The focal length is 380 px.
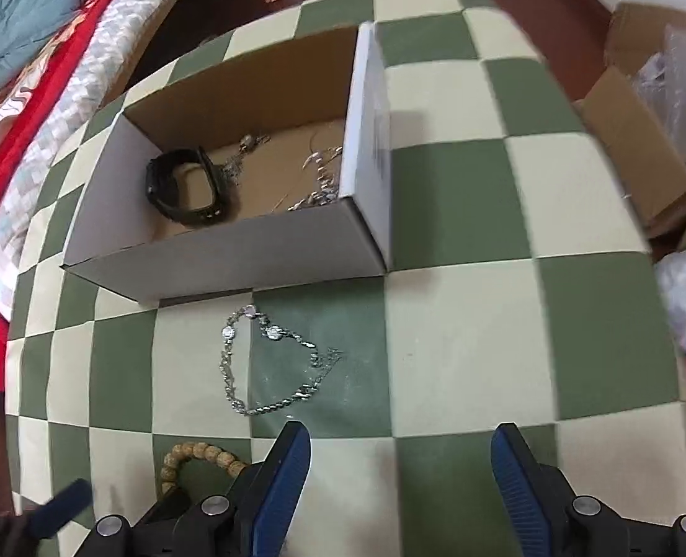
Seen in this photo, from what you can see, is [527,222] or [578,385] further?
[527,222]

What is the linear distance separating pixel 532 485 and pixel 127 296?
0.25m

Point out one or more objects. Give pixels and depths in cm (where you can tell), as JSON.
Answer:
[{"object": "white cardboard box", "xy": [229, 258], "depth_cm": 17.5}, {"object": "black watch", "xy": [186, 184], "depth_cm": 26.9}, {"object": "silver chain bracelet", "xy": [273, 361]}]

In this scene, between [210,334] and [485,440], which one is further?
[210,334]

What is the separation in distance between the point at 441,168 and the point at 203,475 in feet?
0.72

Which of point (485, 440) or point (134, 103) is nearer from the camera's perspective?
point (485, 440)

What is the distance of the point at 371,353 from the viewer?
0.18m

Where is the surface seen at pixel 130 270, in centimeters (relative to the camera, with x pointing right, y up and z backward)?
(-11.6, 0.8, -18.5)

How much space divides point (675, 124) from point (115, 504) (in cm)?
95.6

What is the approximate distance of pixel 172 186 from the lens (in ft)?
0.86

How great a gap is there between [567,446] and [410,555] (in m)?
0.09

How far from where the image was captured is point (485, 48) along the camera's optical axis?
0.780ft

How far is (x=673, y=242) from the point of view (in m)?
0.50

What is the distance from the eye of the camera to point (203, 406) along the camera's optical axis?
0.658 ft

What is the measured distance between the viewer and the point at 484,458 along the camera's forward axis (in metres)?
0.15

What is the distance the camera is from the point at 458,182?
7.93 inches

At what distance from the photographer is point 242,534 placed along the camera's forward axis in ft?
0.22

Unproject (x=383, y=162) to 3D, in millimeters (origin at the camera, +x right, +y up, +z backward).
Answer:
(20, 60, -192)
